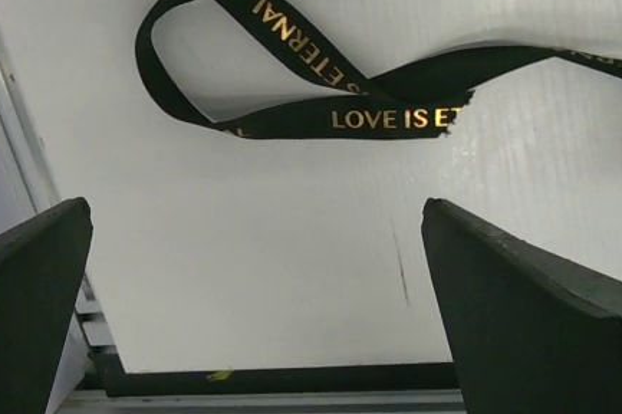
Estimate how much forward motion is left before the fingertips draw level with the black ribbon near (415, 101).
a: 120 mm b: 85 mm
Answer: a
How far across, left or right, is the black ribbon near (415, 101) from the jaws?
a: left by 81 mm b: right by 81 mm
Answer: b
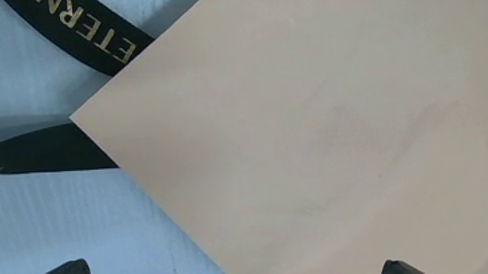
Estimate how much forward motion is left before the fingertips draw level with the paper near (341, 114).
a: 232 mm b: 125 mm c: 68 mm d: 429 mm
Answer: b
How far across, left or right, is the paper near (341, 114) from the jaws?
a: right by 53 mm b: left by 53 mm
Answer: a
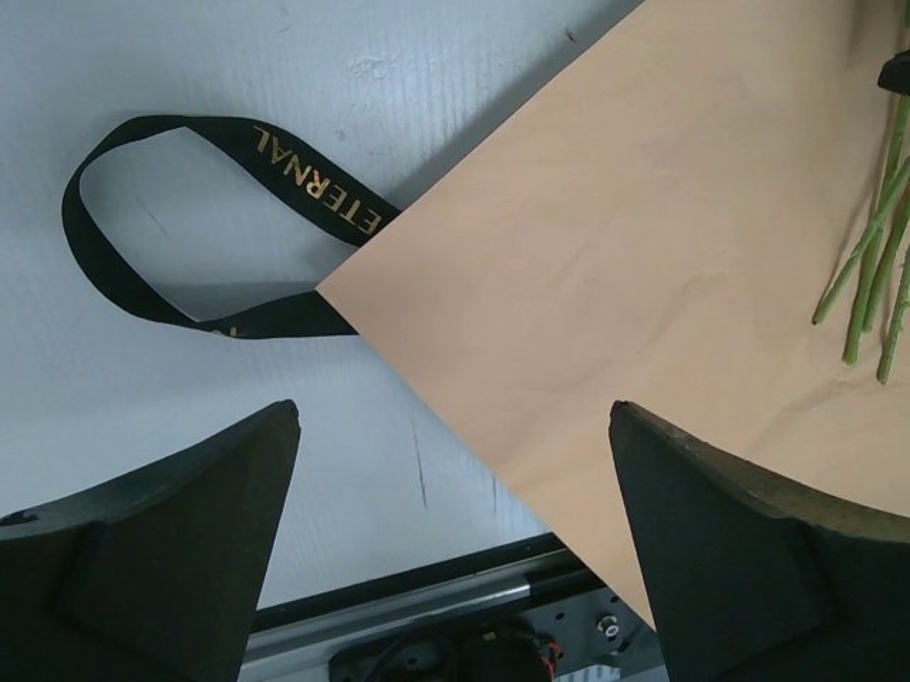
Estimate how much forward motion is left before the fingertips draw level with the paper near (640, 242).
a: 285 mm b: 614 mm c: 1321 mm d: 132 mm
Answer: d
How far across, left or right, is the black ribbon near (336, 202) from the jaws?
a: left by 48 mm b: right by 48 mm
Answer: a
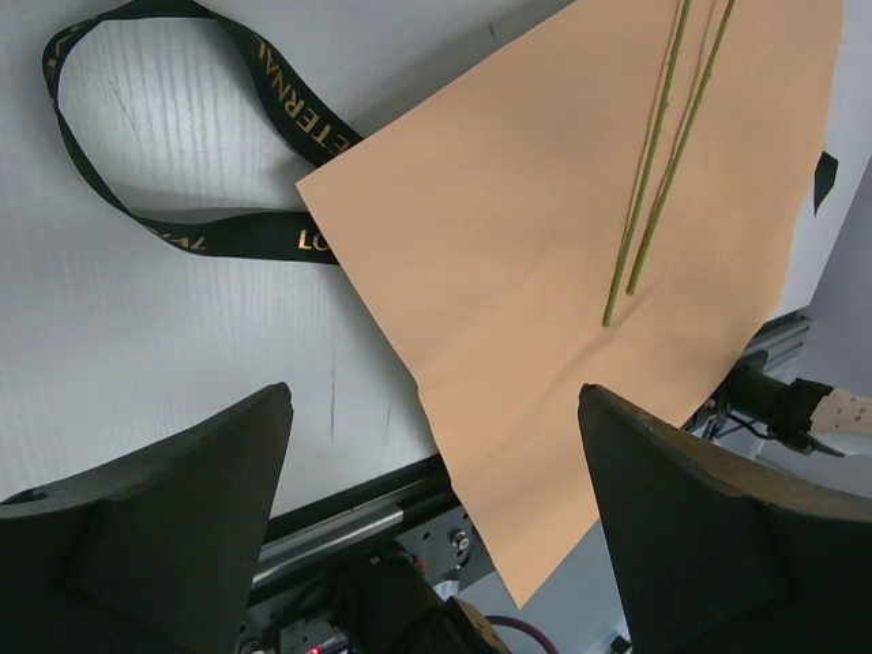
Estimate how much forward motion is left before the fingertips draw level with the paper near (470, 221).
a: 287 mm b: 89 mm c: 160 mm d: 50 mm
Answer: c
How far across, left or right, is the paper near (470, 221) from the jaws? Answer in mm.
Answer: Right by 20 mm.
